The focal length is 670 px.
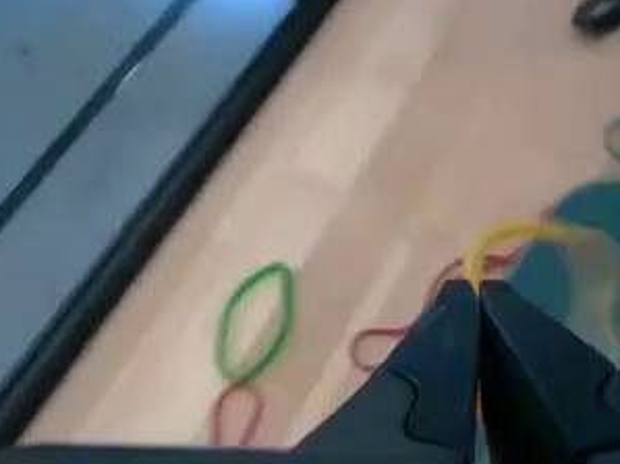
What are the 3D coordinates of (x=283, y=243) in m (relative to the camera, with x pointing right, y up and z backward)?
(-0.015, -0.007, -0.422)

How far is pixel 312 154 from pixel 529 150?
0.14 meters

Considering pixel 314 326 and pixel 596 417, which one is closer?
pixel 596 417

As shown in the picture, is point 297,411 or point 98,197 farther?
point 98,197

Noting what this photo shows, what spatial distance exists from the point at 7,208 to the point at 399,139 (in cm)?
163.0

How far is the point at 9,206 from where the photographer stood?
183.8 centimetres

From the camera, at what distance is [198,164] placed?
1.521 feet

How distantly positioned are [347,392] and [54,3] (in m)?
2.30

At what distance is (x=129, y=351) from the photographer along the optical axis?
41.8cm

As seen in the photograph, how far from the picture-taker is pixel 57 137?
6.329 ft

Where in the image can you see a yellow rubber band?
[529, 243]

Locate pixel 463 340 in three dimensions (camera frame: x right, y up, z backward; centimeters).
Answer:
(1.9, -1.3, -8.1)

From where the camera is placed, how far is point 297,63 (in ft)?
1.65

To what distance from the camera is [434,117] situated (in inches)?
17.09

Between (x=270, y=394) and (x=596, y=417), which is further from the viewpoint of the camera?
(x=270, y=394)

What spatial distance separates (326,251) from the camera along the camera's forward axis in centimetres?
40.8

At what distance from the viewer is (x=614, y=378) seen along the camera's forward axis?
6.9cm

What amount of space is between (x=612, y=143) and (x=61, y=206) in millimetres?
1614
